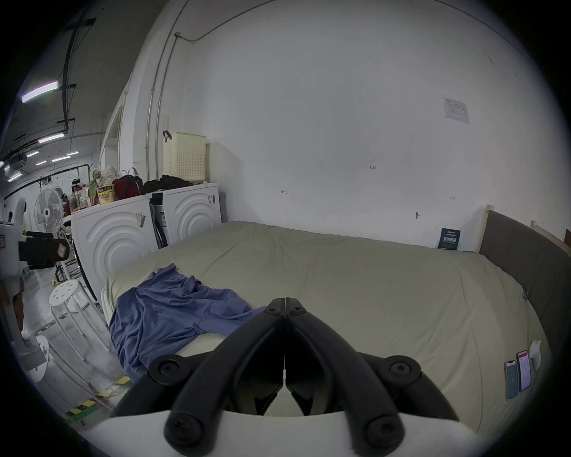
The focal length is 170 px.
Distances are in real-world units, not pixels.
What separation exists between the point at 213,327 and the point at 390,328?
47.6 cm

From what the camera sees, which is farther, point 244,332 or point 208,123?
point 208,123

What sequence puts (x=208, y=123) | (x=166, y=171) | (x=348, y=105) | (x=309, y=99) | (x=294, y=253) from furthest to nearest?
(x=208, y=123)
(x=166, y=171)
(x=309, y=99)
(x=348, y=105)
(x=294, y=253)

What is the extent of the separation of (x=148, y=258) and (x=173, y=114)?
1866 millimetres

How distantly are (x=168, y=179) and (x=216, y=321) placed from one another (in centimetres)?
122.0

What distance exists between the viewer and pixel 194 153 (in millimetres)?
1319

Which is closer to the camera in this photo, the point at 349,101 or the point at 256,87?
the point at 349,101

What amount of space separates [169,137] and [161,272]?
4.098ft

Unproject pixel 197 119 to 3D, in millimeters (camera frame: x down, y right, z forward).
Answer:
(-1243, -1005, 1481)

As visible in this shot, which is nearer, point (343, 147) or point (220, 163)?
point (343, 147)

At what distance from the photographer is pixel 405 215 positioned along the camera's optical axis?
3.095 ft

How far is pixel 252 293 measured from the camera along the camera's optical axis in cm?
53.0

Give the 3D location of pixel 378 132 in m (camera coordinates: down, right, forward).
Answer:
(-0.627, 0.606, 0.877)

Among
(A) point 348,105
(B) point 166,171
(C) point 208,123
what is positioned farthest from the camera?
(C) point 208,123

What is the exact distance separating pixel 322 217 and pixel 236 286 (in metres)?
0.830

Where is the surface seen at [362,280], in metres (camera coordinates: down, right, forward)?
(0.198, 0.294, 0.580)

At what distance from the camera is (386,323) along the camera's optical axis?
1.214 ft

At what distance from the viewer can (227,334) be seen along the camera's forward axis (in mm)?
356

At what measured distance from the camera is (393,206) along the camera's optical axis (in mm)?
967

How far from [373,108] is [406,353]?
1275 millimetres

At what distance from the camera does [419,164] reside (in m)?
0.814

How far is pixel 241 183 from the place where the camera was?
1.444m

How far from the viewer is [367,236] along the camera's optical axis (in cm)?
109.3
